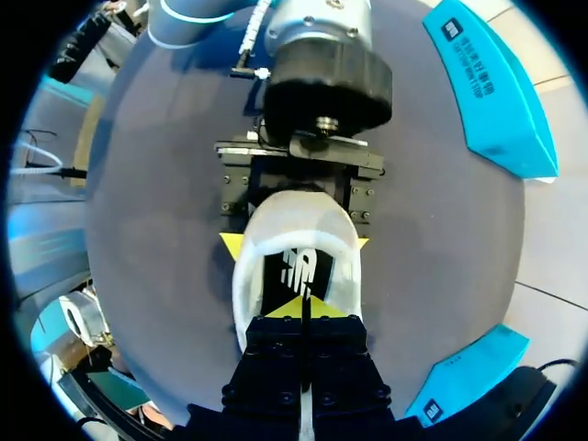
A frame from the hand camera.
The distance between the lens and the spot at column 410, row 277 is 22.0 cm.
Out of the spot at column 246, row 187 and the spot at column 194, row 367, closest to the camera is the spot at column 246, row 187.
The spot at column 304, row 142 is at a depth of 12.4 cm.
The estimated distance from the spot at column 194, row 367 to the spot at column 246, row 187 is 28.2 cm.
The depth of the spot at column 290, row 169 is 19.3 cm.
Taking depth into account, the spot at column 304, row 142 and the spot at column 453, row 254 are 26.3 cm apart.
